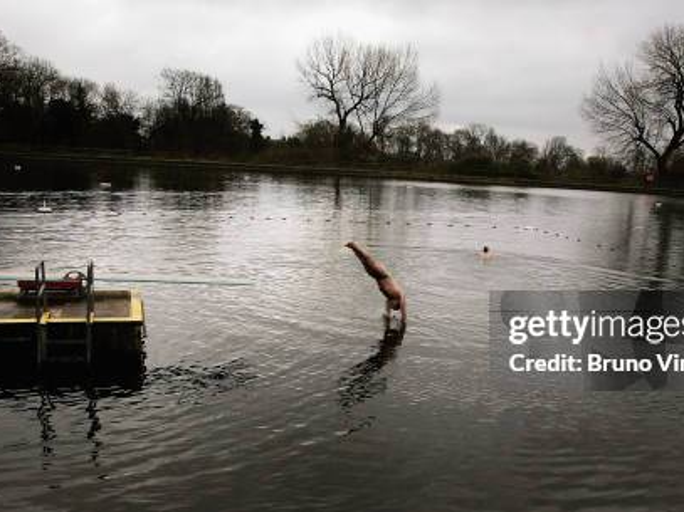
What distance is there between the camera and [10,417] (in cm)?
1117

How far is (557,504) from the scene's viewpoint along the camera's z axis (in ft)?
29.0

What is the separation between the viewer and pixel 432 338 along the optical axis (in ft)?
52.0

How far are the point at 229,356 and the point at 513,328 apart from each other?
278 inches

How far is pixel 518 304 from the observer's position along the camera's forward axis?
65.6ft

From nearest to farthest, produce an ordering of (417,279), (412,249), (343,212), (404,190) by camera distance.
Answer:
1. (417,279)
2. (412,249)
3. (343,212)
4. (404,190)

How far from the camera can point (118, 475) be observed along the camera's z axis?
946 centimetres

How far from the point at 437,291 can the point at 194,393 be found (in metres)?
10.4

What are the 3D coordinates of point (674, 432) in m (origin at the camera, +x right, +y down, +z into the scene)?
(5.37, 2.86, 11.10)

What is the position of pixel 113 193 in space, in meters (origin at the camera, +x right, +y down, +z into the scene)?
(-15.99, -4.37, 51.30)

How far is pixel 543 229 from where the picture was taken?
40.3m

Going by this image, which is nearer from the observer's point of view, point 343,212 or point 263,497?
point 263,497

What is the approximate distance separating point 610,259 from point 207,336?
1971 cm

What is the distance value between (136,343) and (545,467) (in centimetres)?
759

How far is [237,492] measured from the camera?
907cm

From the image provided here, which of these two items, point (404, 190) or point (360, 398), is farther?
point (404, 190)

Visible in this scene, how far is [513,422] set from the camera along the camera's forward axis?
11.4 meters

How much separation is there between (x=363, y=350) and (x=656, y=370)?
6008 millimetres

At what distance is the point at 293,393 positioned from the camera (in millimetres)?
12398

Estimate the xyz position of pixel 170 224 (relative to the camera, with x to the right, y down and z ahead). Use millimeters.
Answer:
(-8190, -1533, 34831)

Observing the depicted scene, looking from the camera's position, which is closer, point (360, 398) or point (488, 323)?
point (360, 398)

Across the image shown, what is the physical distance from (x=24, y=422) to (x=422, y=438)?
19.6 feet

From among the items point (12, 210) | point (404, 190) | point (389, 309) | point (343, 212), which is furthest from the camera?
point (404, 190)
